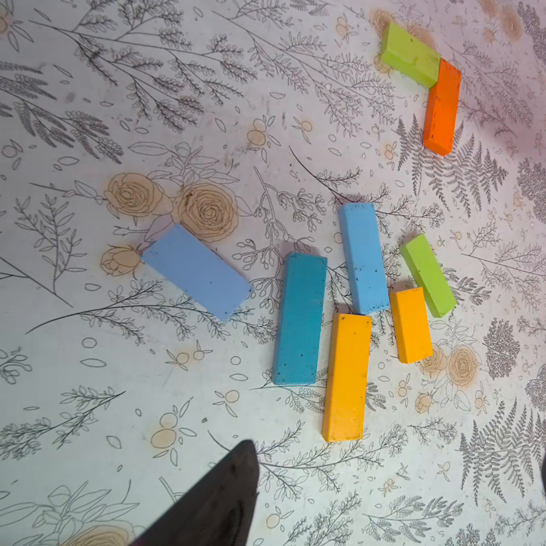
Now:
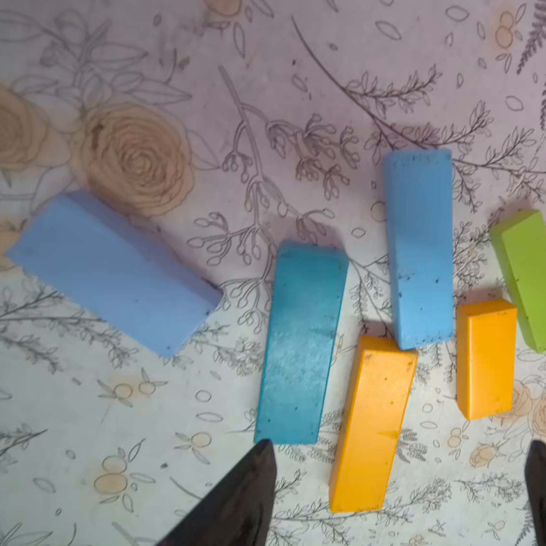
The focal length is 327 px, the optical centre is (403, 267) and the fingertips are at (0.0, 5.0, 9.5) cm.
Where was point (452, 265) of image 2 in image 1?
[382, 267]
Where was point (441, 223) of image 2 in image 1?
[374, 240]
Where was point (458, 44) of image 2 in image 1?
[368, 158]
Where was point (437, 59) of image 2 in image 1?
[359, 164]
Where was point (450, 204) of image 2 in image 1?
[377, 232]
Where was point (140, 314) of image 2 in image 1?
[212, 290]
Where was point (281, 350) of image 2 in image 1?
[291, 316]
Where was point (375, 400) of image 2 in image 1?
[349, 349]
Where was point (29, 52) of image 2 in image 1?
[159, 160]
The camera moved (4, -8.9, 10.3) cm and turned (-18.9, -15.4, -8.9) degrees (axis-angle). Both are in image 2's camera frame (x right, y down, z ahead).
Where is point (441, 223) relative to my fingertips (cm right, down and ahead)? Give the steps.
Match in image 1: (374, 240)
Lens distortion: small
Corrected for the turn = (374, 240) rotated by (18.9, 15.4, 8.9) degrees = (479, 125)
Parallax in y = 125 - 223 = -98 px
Pixels from centre = 125 - 267 = -142 px
Depth = (focal length * move down - pixels from centre * move ahead) / parallax = (327 * (-8.9) - (-142) * 10.3) / (-98) = (-2910.3 - (-1462.6)) / (-98) = -1447.7 / (-98) = 14.8 cm
Right of the camera: about 1.7 cm
Down from the camera: about -1.8 cm
From the fingertips = (right, down, depth) - fingertips = (1.7, -1.8, 14.8) - (0.0, 5.0, 9.5) = (1.7, -6.8, 5.3) cm
Would closing now pinch that exact spot? no
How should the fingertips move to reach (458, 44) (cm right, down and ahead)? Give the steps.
Match in image 1: (368, 158)
Lens distortion: small, but non-square pixels can throw off triangulation
Depth by eye: about 14.3 cm
Right of the camera: about 2.4 cm
Down from the camera: about -9.1 cm
From the fingertips = (right, down, depth) - fingertips = (2.4, -9.1, 14.3) - (0.0, 5.0, 9.5) = (2.4, -14.1, 4.8) cm
Would closing now pinch that exact spot? no
